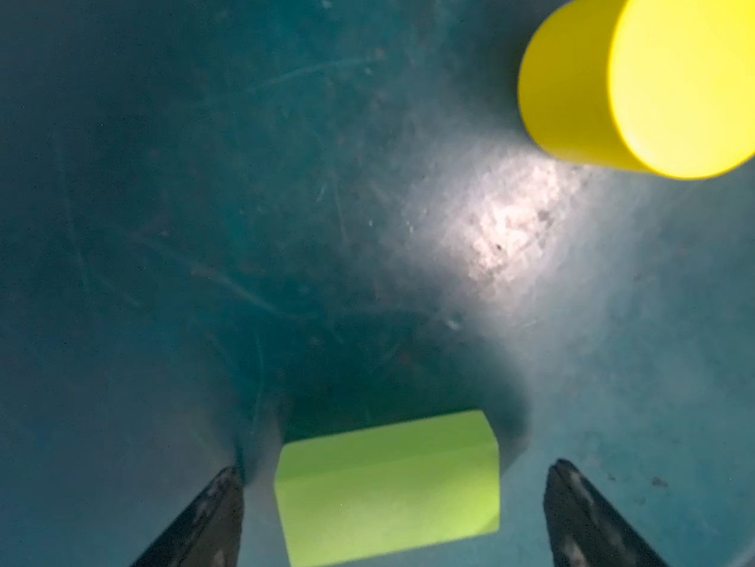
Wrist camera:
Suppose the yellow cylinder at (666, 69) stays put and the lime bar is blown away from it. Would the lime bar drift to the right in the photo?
no
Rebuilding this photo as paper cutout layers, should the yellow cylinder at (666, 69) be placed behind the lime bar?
no
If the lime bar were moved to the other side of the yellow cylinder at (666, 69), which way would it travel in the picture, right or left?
right
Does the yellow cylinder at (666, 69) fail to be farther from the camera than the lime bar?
yes
